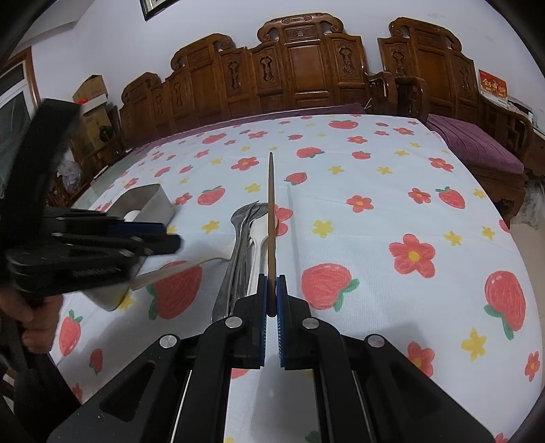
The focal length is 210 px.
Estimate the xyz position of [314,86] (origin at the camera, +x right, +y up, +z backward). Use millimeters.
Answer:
(252, 831, -992)

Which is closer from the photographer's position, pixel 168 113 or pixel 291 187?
pixel 291 187

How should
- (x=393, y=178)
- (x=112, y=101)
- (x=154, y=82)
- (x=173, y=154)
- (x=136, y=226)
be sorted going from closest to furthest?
(x=136, y=226), (x=393, y=178), (x=173, y=154), (x=154, y=82), (x=112, y=101)

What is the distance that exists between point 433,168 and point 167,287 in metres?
0.447

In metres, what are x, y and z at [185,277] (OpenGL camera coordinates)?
(-0.099, -0.054, -0.223)

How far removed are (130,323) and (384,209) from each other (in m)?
0.337

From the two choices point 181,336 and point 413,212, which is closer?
point 181,336

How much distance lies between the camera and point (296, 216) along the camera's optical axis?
0.847ft

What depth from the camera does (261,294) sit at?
0.100m

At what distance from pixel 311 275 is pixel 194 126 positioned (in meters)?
1.514

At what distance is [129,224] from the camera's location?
0.510 feet

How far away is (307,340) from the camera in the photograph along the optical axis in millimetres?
73

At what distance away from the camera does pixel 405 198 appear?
239mm

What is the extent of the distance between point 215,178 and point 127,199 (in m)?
0.181

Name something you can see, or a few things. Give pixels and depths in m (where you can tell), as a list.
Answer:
- white cloth (392, 191): 0.254 m
- long brown chopstick (271, 218)

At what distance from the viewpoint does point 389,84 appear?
0.479 m

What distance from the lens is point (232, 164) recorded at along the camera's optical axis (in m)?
0.409

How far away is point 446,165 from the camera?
0.274 meters
